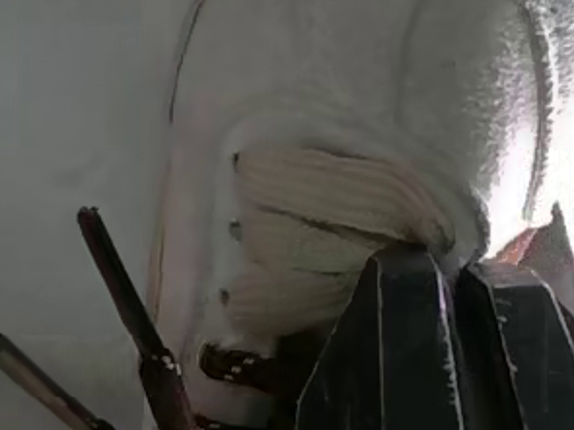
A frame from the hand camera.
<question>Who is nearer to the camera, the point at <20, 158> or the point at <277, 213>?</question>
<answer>the point at <277, 213></answer>
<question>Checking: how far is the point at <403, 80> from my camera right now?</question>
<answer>94 millimetres</answer>
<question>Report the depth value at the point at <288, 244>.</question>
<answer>105 millimetres</answer>
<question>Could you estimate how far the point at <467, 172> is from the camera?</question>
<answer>91 millimetres</answer>
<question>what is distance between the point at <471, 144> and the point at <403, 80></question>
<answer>12 millimetres</answer>
